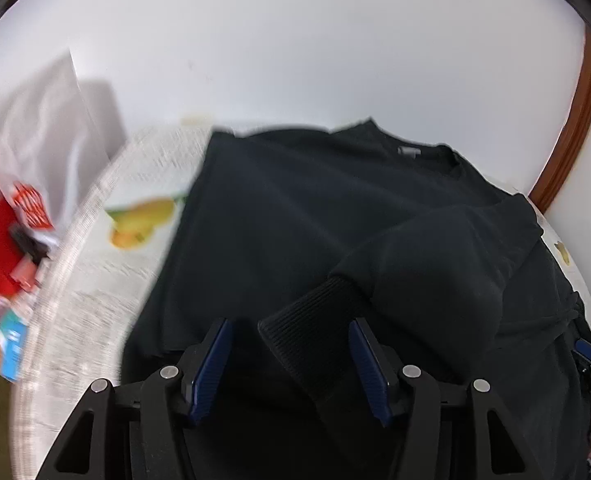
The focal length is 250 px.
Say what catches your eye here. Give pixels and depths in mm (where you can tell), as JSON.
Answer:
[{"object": "white bag", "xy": [49, 117]}, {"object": "black sweatshirt", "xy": [295, 220], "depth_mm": 172}]

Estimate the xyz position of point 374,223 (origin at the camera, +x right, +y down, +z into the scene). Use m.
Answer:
(0.065, -0.014, 0.202)

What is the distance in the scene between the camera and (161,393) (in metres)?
0.06

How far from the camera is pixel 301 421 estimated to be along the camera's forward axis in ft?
0.33

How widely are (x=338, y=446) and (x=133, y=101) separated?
469 mm

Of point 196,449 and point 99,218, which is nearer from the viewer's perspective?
point 196,449

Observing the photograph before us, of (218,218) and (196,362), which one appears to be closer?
(196,362)

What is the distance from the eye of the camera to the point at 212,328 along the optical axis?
9.5 centimetres

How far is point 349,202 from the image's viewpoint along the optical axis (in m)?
0.21

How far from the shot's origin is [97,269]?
0.14 metres

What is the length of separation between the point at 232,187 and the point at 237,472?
0.19 meters

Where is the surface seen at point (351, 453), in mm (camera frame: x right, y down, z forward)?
(29, 103, 87)

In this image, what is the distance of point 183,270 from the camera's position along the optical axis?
139 mm

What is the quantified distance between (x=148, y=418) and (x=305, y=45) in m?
0.40

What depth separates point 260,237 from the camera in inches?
6.26

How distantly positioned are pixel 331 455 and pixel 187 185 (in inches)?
9.15

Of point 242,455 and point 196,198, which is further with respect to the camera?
point 196,198

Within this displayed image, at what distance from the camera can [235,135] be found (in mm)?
236
